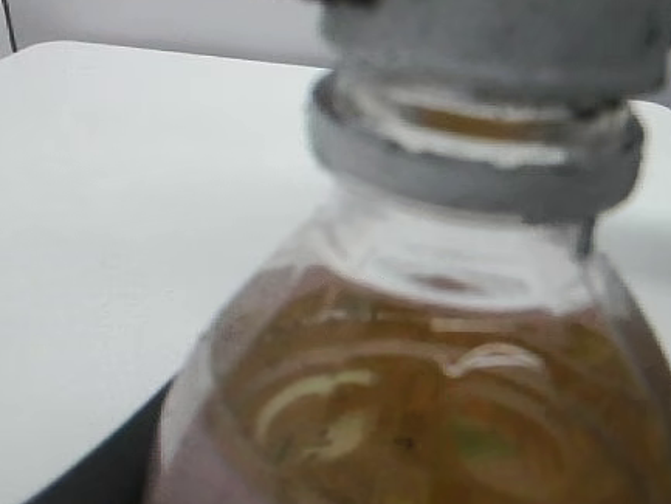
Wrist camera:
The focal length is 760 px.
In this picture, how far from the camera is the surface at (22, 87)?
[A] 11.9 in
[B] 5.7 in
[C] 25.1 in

C

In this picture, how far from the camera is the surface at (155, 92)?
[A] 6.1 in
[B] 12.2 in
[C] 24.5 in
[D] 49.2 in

C

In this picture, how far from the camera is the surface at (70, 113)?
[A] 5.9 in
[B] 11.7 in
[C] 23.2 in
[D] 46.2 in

C

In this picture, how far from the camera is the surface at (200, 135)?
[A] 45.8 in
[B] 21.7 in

B

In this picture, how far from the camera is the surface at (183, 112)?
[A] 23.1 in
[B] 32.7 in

A

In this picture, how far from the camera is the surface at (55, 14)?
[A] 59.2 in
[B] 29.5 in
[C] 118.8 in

B

